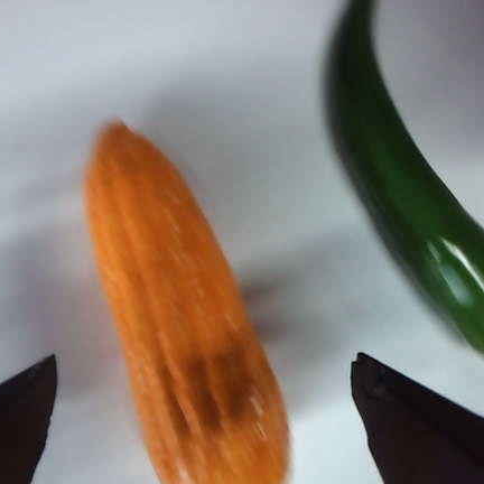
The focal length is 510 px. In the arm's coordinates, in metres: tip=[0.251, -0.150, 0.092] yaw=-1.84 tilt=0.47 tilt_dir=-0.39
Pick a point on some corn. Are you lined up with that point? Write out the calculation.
Corn: at (182, 337)
Spot straight below the gripper: (201, 366)
Gap right in the picture ≈ -0.005 m
Gap up in the picture ≈ 0.008 m
Picture right, in the arm's axes = (cos(yaw), sin(yaw)) = (cos(-1.84), sin(-1.84)) = (-0.266, -0.964)
Picture up, in the arm's axes = (-sin(yaw), cos(yaw)) = (0.964, -0.266)
Move = gap right × picture right + gap up × picture up = -0.005 × (-0.266, -0.964) + 0.008 × (0.964, -0.266) = (0.009, 0.003) m
Goal = tip + move = (0.251, -0.150) + (0.009, 0.003) = (0.260, -0.147) m
Distance to move = √(0.009² + 0.003²) = 0.009 m
Lined up (within 0.02 m)? 0.009 < 0.02, so yes
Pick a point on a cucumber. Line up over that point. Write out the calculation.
Cucumber: at (421, 212)
Spot straight below the gripper: (201, 366)
Gap right in the picture ≈ 0.079 m
Gap up in the picture ≈ 0.051 m
Picture right, in the arm's axes = (cos(yaw), sin(yaw)) = (cos(-1.84), sin(-1.84)) = (-0.266, -0.964)
Picture up, in the arm's axes = (-sin(yaw), cos(yaw)) = (0.964, -0.266)
Move = gap right × picture right + gap up × picture up = 0.079 × (-0.266, -0.964) + 0.051 × (0.964, -0.266) = (0.028, -0.090) m
Goal = tip + move = (0.251, -0.150) + (0.028, -0.090) = (0.279, -0.240) m
Distance to move = √(0.028² + (-0.090)²) = 0.094 m
Lined up already (within 0.02 m)? 0.094 ≥ 0.02, so no
